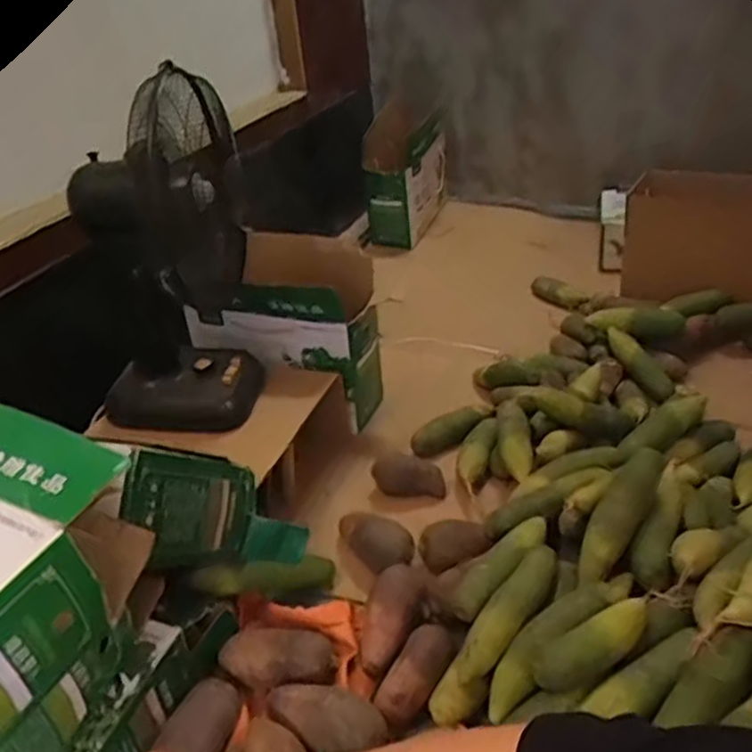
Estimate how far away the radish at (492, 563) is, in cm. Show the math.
Opposite edges: (540, 516), (452, 612)
Actual size ~ 18.1 cm
Size in pixels = sqrt((540 - 452)**2 + (612 - 516)**2) = 130 px
Focal length ~ 700 px
Distance from the camera = focal length * actual size / size in pixels = 700 * 18.1 / 130 = 97.5 cm
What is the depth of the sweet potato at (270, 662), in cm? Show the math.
Opposite edges: (218, 658), (335, 658)
Actual size ~ 15.5 cm
Size in pixels = 335 - 218 = 117 px
Distance from the camera = focal length * actual size / size in pixels = 700 * 15.5 / 117 = 92.7 cm
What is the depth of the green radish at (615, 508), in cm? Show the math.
Opposite edges: (660, 452), (579, 584)
Actual size ~ 20.3 cm
Size in pixels = sqrt((660 - 579)**2 + (584 - 452)**2) = 155 px
Distance from the camera = focal length * actual size / size in pixels = 700 * 20.3 / 155 = 91.7 cm
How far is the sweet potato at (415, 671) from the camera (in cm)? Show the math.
Opposite edges: (446, 628), (388, 728)
Actual size ~ 14.8 cm
Size in pixels = sqrt((446 - 388)**2 + (728 - 628)**2) = 116 px
Distance from the camera = focal length * actual size / size in pixels = 700 * 14.8 / 116 = 89.3 cm
